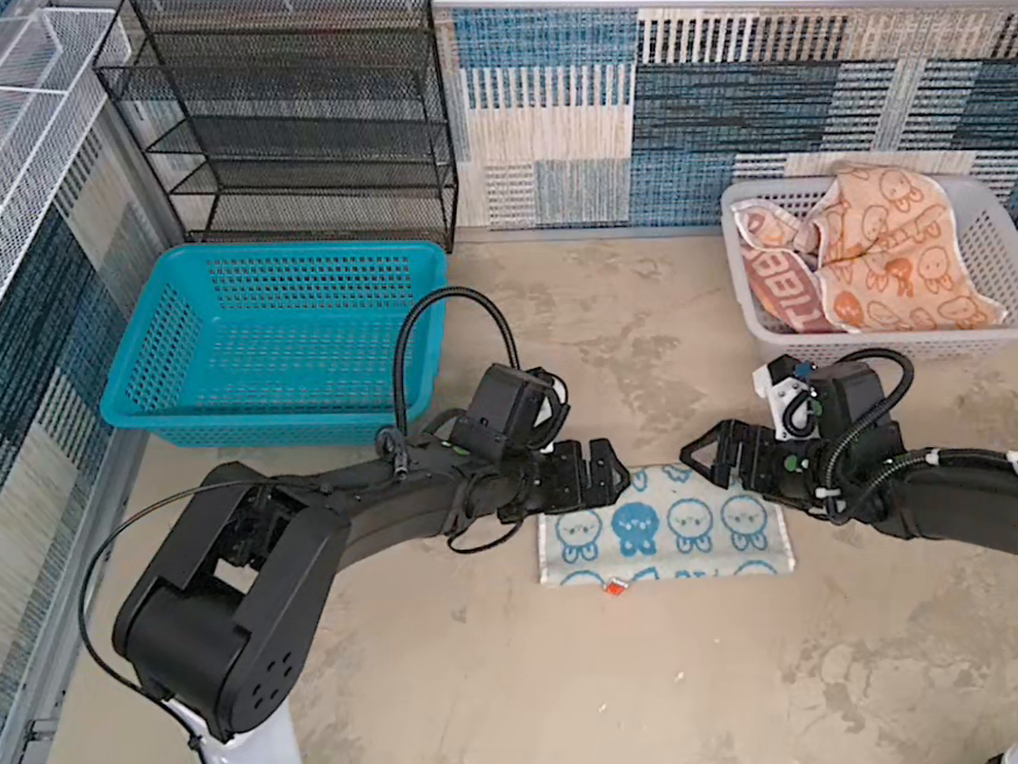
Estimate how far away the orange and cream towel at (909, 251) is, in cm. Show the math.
Edge pixels: (909, 170), (909, 332)
Actual size ~ 21.1 cm
Apparent size = 332 - 170 = 162 px
Focal length ~ 880 px
Depth = focal length * actual size / apparent size = 880 * 21.1 / 162 = 114.6 cm
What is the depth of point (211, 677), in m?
0.47
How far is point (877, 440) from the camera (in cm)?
77.3
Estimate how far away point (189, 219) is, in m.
1.23
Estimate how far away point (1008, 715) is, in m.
0.83
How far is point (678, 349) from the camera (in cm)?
109.8
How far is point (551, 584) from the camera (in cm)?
89.3
